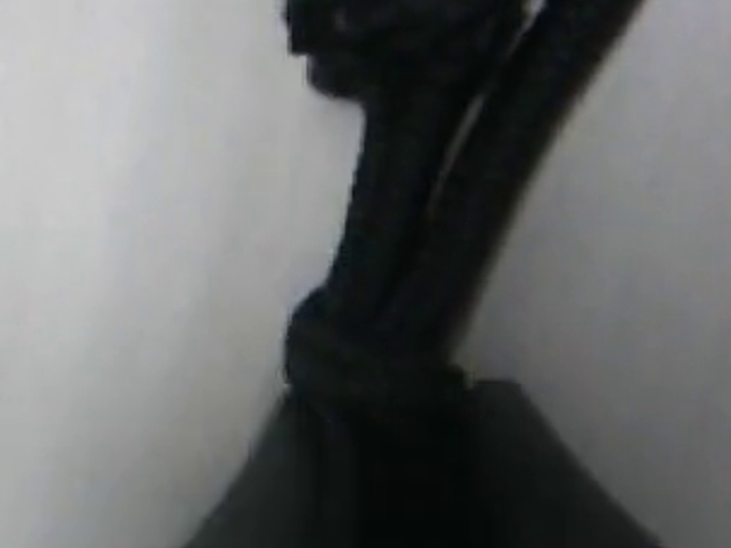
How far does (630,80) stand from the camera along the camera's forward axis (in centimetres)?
11.5

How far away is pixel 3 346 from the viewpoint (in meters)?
0.129

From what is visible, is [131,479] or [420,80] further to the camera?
[131,479]

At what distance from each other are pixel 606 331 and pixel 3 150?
0.065 m

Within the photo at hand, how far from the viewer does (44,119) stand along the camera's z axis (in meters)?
0.124

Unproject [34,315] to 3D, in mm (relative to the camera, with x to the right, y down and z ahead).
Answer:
(-35, 4, 128)

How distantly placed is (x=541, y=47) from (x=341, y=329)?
0.032 metres

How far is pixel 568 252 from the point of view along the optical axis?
0.119m

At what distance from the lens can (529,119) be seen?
109 millimetres

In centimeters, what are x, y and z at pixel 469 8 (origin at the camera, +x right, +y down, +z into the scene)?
(0.9, -2.3, 10.4)

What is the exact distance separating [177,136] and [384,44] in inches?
1.07

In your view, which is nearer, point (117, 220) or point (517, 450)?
point (517, 450)

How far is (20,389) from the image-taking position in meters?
0.129

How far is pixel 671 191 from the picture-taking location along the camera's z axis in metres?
0.117

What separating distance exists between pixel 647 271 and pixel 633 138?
0.044 ft

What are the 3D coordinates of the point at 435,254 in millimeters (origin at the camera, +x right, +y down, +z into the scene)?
(7, -2, 111)

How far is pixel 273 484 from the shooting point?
95 mm

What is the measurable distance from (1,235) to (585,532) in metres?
0.072

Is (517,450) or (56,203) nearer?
(517,450)

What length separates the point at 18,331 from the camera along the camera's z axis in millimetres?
128

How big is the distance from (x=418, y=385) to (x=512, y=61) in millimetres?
31
